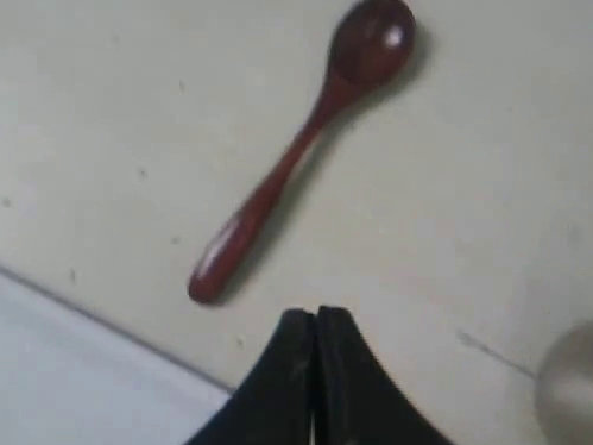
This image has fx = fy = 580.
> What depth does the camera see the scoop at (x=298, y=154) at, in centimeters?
about 28.9 cm
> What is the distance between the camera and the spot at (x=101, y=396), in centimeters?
about 26.4 cm
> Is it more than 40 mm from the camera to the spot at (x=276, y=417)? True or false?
true
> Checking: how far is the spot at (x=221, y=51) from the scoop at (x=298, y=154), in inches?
about 2.6 in
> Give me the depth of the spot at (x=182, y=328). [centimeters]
about 27.4 cm
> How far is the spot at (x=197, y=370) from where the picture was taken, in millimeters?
about 271 mm
